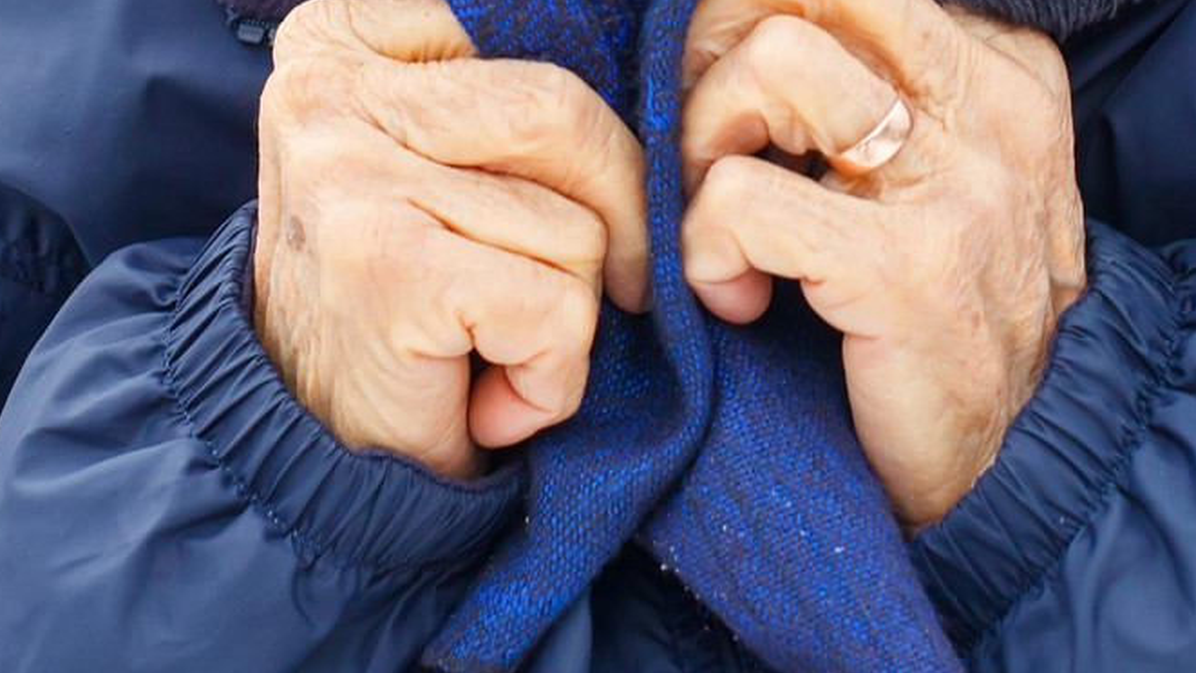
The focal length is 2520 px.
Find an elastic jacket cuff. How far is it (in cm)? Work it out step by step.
Position in the image: (1059, 440)
Edges: (950, 632), (1164, 257)
Span in the image = sqrt((1164 - 950)^2 + (632 - 257)^2) = 432 px
Physical span ≈ 8.5 cm
Distance from the camera = focal length * physical span / span in the image = 2520 * 8.5 / 432 = 49.6 cm
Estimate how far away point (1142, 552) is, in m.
0.488
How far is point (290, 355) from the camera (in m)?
0.532
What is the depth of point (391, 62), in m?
0.507
